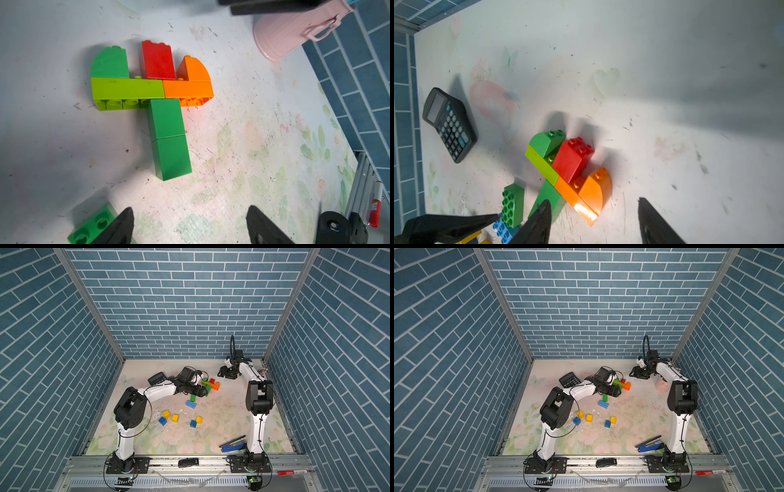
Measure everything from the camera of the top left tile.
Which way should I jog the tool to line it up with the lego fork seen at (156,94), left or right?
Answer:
left
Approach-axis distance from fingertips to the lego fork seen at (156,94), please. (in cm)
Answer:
7.6
